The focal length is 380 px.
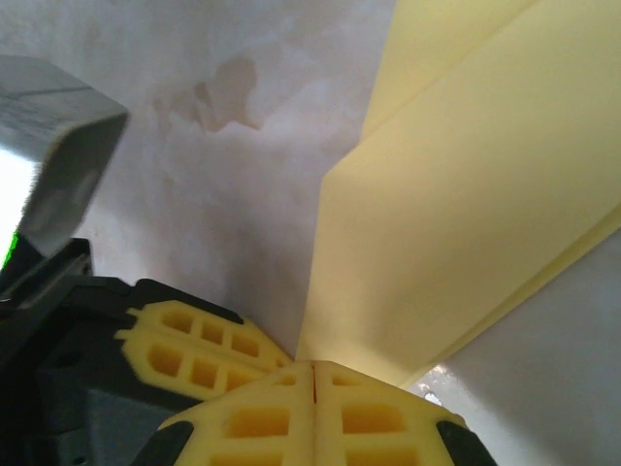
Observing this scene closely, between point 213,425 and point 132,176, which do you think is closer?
point 213,425

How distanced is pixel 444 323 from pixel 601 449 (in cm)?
3.9

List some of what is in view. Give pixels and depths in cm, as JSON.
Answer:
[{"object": "blurred grey block", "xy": [63, 146], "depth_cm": 6.9}, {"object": "paper", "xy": [467, 194], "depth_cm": 9.1}]

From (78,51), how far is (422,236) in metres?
0.25

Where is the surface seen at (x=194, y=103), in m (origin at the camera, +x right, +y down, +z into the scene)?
(-0.050, -0.057, 0.162)

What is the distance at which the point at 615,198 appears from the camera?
7.3cm

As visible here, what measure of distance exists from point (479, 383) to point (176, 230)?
0.471 feet

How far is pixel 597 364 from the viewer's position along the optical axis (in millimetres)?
78

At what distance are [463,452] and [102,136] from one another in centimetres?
9.2

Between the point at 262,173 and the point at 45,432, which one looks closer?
the point at 45,432

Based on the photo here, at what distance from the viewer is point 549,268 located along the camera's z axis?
0.08m

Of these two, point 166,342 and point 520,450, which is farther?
point 166,342

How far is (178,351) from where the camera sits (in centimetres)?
11.1

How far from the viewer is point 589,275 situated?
77 millimetres

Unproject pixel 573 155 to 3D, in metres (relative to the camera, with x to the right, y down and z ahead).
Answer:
(0.053, -0.017, 0.077)

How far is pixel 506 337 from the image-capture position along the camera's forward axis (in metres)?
0.09

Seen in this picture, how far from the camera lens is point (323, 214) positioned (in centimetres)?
12.1

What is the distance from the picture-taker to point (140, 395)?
0.303 ft
